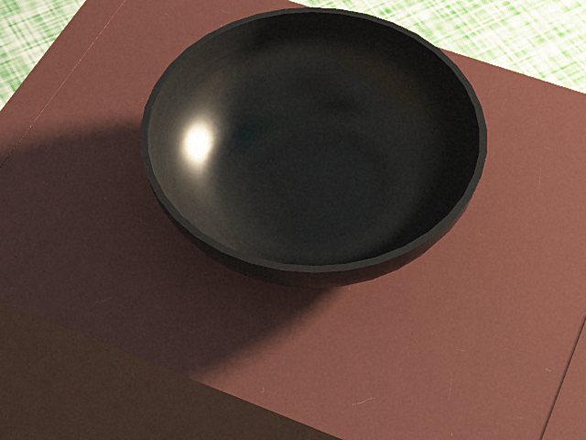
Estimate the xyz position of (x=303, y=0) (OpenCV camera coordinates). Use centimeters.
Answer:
(1.0, -20.9, 123.6)

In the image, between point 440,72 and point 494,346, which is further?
point 440,72

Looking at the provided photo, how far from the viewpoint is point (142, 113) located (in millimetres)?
578

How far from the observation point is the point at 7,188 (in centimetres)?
55.3

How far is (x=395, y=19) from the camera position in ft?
4.004

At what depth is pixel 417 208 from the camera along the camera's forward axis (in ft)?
1.754

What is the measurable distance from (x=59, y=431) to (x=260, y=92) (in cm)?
18.2

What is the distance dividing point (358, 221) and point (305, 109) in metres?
0.063

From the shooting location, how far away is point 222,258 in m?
0.486

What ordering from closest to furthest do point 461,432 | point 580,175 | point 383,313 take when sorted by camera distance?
1. point 461,432
2. point 383,313
3. point 580,175

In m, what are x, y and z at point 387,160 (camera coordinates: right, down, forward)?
(0.041, -0.025, 0.556)

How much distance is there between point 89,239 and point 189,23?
0.428 feet

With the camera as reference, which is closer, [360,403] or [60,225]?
[360,403]

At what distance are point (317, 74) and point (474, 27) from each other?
67.5 centimetres

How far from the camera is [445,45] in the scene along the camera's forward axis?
47.26 inches

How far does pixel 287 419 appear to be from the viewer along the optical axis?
0.488 metres

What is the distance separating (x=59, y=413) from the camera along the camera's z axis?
582 millimetres
